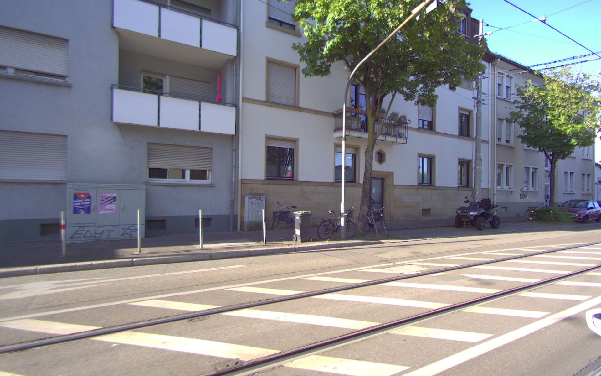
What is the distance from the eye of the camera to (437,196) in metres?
18.2

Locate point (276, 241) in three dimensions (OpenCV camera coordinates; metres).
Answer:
(-0.78, 1.47, 9.29)

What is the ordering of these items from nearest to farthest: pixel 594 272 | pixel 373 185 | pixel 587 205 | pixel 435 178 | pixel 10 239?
pixel 594 272, pixel 10 239, pixel 373 185, pixel 435 178, pixel 587 205

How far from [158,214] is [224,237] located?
2788mm

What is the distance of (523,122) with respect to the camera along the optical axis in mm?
20042

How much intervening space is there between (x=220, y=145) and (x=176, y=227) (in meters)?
3.28

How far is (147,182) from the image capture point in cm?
1037

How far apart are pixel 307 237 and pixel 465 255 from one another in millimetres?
4424

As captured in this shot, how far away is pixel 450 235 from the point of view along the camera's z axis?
11892mm

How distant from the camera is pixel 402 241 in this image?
1012 cm

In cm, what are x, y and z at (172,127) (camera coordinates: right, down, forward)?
(-453, -211, 1072)

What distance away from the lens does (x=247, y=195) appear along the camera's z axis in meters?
11.9

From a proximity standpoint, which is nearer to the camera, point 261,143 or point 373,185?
point 261,143

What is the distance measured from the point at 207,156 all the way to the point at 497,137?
2055cm

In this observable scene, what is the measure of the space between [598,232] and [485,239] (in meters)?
6.37

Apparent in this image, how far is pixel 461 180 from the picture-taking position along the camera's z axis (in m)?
20.4

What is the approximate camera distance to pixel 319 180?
45.6 feet

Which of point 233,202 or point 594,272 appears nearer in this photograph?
point 594,272

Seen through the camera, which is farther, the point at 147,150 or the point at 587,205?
the point at 587,205

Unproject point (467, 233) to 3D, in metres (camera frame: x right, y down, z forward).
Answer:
(6.56, 1.67, 12.25)

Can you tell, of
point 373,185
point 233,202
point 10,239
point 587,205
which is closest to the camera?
point 10,239

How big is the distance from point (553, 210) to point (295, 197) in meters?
17.0

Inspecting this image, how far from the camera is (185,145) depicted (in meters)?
11.1
